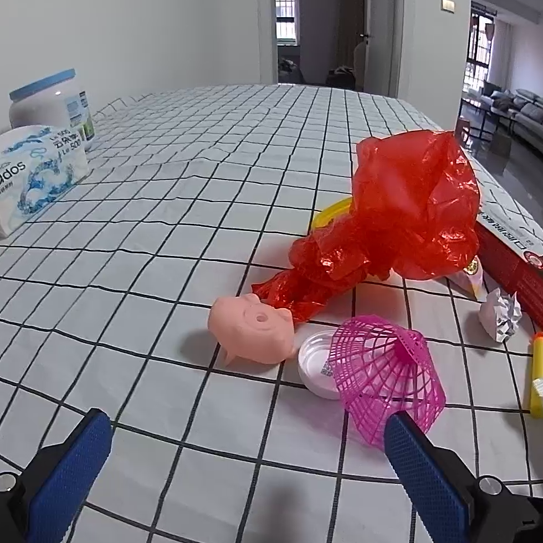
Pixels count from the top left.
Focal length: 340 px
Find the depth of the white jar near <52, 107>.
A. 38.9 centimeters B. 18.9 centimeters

A. 38.9 centimeters

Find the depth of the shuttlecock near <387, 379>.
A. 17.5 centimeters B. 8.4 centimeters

A. 17.5 centimeters

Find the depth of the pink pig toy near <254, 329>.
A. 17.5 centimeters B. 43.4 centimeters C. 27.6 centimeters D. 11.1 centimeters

A. 17.5 centimeters

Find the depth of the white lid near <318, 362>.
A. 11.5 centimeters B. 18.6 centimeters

B. 18.6 centimeters

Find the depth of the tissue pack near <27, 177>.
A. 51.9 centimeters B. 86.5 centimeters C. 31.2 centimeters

C. 31.2 centimeters

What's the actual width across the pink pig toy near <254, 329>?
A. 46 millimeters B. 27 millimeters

A. 46 millimeters

